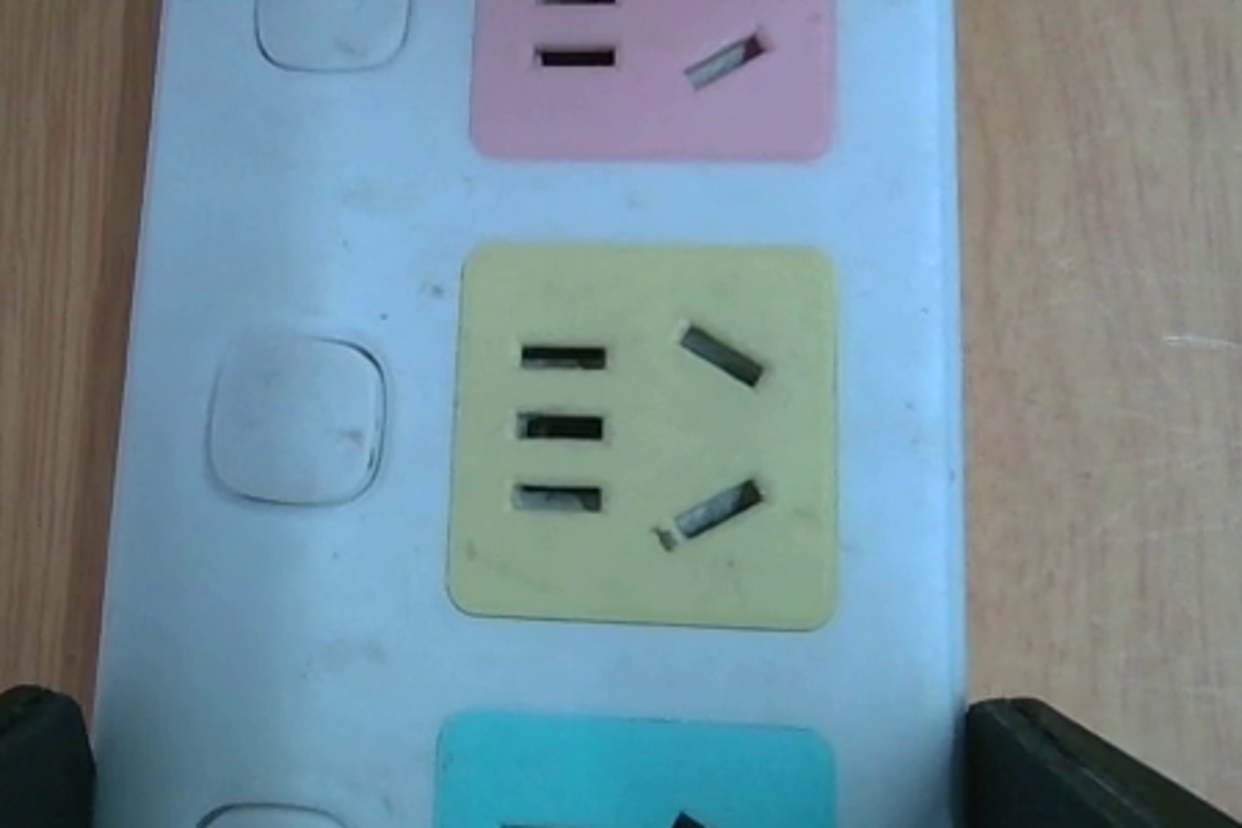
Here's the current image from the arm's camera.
Prompt: how wide would u say the socket @ [647, 387] is
(Unit: mm)
Response: That'd be about 33 mm.

Prompt: Looking at this photo, what's the depth of the socket @ [647, 387]? (Unit: mm)
Response: About 96 mm.

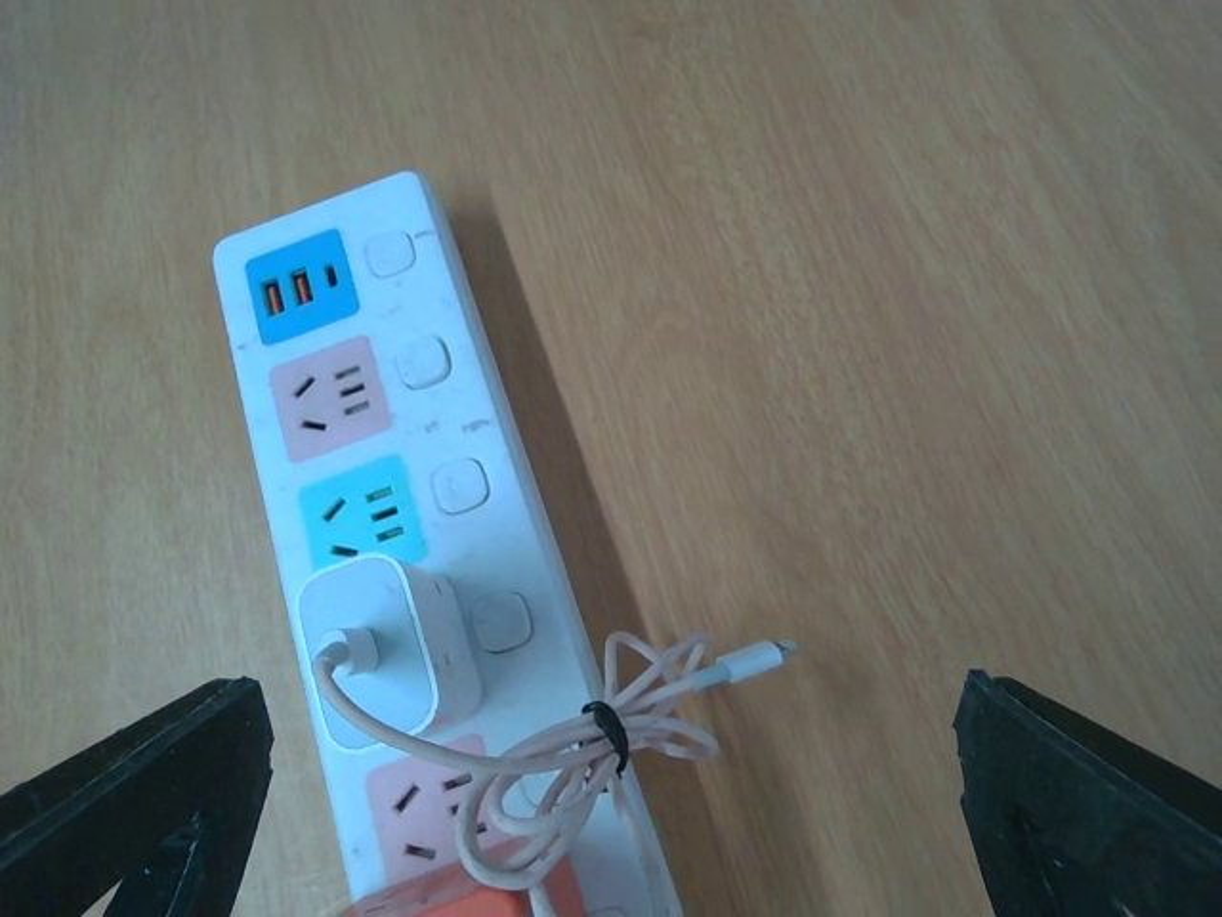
Prompt: Looking at this photo, what's the depth of the socket @ [329, 392]? (Unit: mm)
Response: About 233 mm.

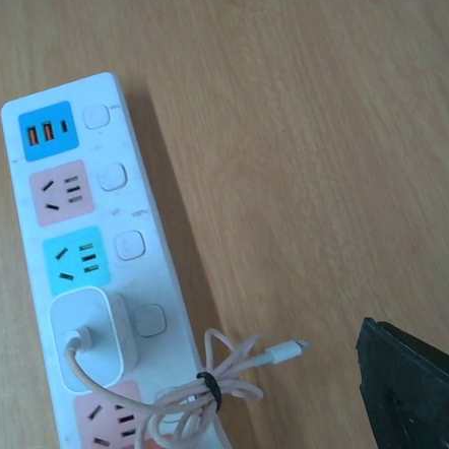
Prompt: Looking at this photo, what's the depth of the long white power strip? (Unit: mm)
Response: About 225 mm.

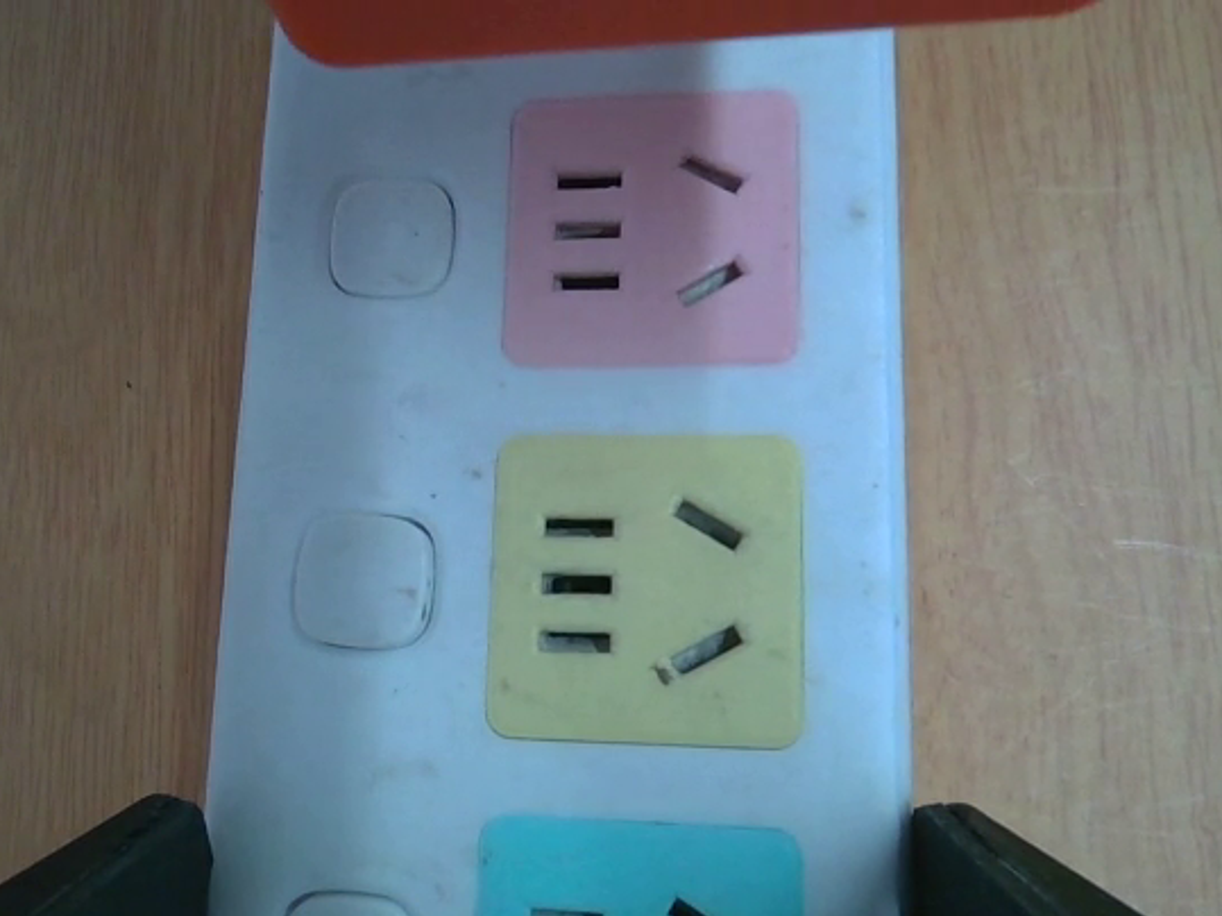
Prompt: Looking at this photo, what's the depth of the socket @ [647, 554]? (Unit: mm)
Response: About 96 mm.

